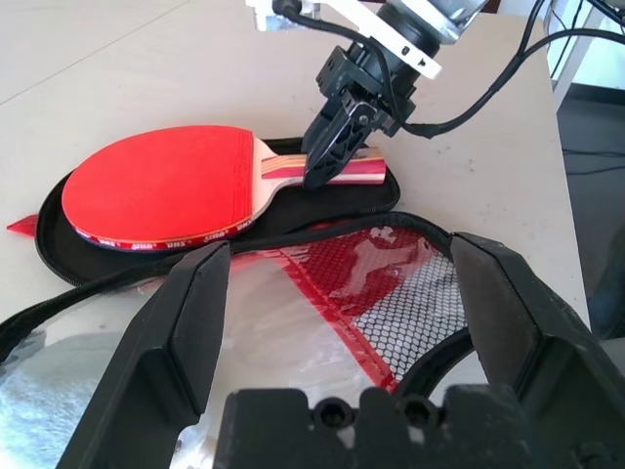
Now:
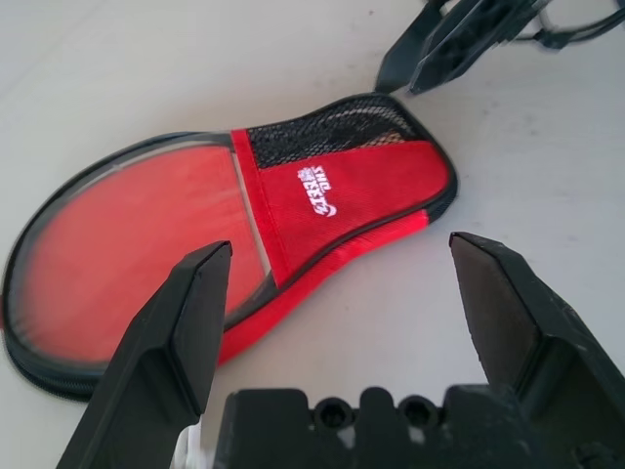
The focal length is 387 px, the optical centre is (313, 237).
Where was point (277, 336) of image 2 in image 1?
[246, 285]
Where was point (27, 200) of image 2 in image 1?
[57, 151]
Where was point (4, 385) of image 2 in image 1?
[16, 282]
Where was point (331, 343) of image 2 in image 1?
[288, 297]
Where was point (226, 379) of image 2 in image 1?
hidden
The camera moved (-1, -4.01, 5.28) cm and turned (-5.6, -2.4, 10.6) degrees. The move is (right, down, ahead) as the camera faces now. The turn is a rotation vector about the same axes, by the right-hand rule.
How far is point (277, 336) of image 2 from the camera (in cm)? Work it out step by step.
Match in image 1: (246, 285)
Lens distortion: small
Corrected for the turn = (246, 285) rotated by (5.6, 2.4, -10.6) degrees = (269, 257)
Shift in y = 257 − 336 = -79 px
Pixels from centre = 257 − 237 = 20 px
Depth = (focal length × move down − pixels from centre × move ahead) / shift = (387 × (-4.01) − 20 × 5.28) / (-79) = (-1551.87 − 105.6) / (-79) = -1657.47 / (-79) = 21.0 cm
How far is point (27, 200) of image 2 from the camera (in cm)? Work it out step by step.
Match in image 1: (57, 151)
Lens distortion: small
Corrected for the turn = (57, 151) rotated by (5.6, 2.4, -10.6) degrees = (60, 161)
Shift in y = 161 − 200 = -39 px
Pixels from centre = 161 − 237 = -76 px
Depth = (focal length × move down − pixels from centre × move ahead) / shift = (387 × (-4.01) − (-76) × 5.28) / (-39) = (-1551.87 − (-401.28)) / (-39) = -1150.59 / (-39) = 29.5 cm
